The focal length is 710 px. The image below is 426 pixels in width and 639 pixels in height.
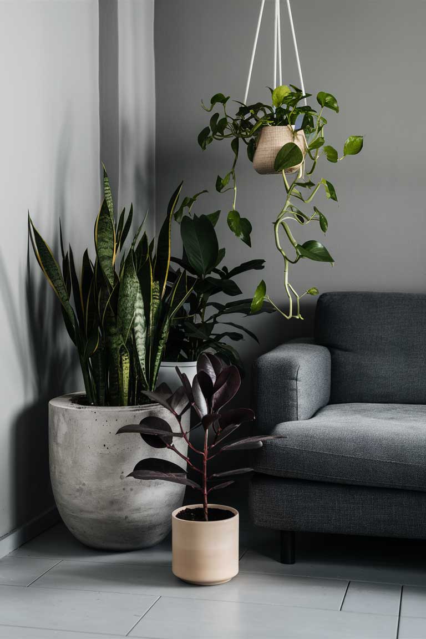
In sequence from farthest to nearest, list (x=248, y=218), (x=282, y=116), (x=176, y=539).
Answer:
(x=248, y=218) → (x=282, y=116) → (x=176, y=539)

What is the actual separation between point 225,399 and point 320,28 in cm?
189

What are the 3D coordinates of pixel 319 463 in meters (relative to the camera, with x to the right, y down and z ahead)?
(0.32, 0.43, 2.10)

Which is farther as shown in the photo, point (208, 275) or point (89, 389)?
point (208, 275)

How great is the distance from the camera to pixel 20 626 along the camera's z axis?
5.88 feet

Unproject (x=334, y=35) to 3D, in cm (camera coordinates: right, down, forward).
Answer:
(53, -125, 311)

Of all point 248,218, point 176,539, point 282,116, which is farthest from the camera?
point 248,218

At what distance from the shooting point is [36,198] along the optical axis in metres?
2.50

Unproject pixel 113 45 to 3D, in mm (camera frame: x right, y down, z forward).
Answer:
(-416, -1145, 2943)

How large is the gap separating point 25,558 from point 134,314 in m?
0.86

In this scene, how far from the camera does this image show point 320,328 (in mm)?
2916

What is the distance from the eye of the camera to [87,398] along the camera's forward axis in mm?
2438

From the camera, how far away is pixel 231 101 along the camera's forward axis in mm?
3205

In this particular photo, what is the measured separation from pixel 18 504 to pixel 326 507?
104 cm

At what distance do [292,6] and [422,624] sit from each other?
2.57 m

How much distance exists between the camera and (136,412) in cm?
224

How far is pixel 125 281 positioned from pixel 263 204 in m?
1.17

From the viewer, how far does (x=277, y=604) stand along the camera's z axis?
193 centimetres

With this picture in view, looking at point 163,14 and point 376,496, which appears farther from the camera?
point 163,14

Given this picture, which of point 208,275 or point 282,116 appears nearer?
point 282,116

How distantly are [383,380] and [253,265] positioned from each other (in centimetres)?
69

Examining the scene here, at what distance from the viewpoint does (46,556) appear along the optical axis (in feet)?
7.54

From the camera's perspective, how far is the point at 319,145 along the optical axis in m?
2.69
